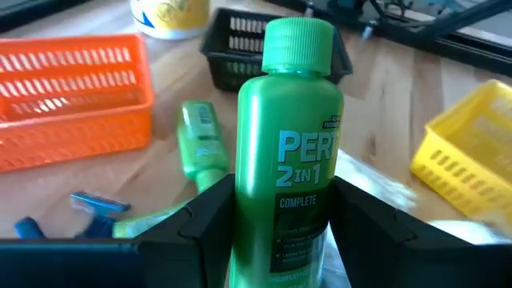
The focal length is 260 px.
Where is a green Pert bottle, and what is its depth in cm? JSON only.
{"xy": [290, 101], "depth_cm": 7.7}
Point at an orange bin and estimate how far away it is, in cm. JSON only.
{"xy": [77, 87], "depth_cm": 26.4}
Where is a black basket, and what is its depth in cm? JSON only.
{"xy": [246, 31], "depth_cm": 33.6}
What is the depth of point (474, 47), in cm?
45.6
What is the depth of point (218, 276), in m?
0.078
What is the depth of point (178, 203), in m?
0.205
